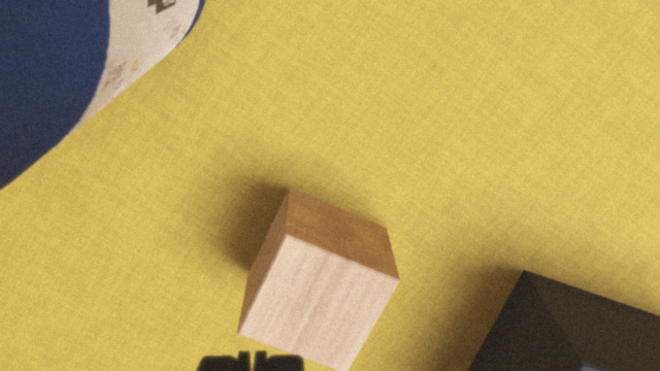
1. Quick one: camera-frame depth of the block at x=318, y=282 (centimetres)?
Roughly 19.3 cm from the viewpoint.
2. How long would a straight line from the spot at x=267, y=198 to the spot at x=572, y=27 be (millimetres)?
They're about 117 mm apart.
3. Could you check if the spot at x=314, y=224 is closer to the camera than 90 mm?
No.
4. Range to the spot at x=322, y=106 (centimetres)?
21.2 cm, roughly.
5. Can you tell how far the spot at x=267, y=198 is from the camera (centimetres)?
Roughly 22.4 cm from the viewpoint.
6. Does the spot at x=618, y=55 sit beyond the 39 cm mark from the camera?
No.
